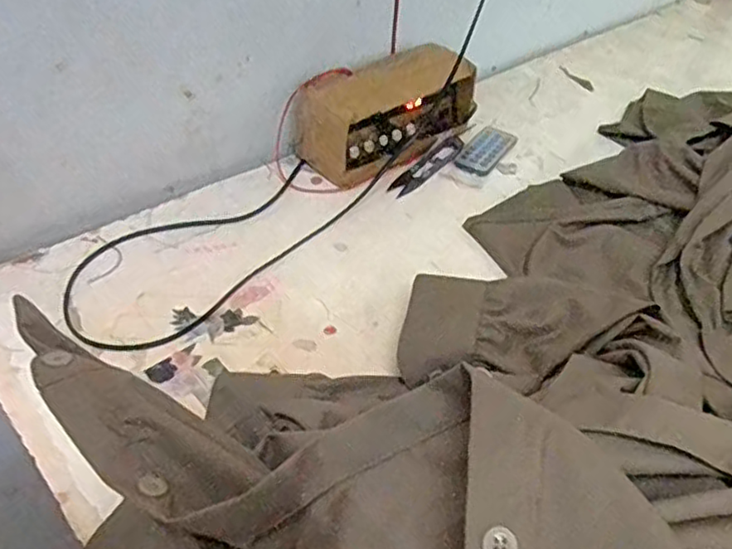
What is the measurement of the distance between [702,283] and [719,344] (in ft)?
0.167

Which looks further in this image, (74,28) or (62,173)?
(62,173)

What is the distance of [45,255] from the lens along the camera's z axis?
0.547 m

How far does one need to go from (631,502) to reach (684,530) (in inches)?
1.01

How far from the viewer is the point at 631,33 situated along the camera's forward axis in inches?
36.36

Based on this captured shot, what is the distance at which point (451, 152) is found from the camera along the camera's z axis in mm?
676

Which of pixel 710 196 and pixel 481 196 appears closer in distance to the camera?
pixel 710 196

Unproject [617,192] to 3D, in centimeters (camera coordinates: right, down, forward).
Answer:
(22.9, -7.5, 58.9)

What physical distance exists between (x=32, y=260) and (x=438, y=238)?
12.97 inches

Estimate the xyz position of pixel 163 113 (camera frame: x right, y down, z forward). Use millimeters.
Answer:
(-170, -136, 573)

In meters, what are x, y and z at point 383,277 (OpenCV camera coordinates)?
(0.015, 0.002, 0.548)

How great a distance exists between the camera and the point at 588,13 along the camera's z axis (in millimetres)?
896

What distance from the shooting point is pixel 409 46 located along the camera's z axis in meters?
0.689

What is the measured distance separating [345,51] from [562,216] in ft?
0.863

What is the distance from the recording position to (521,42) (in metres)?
0.824

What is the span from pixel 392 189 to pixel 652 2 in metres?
0.627

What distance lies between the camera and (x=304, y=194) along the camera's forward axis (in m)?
0.622

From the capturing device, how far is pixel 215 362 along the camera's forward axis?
1.595 feet

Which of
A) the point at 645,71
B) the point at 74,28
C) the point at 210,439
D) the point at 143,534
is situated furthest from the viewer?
the point at 645,71

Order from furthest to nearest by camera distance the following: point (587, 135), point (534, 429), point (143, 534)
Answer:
point (587, 135)
point (143, 534)
point (534, 429)

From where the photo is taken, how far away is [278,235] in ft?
1.896

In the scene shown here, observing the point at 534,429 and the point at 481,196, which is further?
the point at 481,196
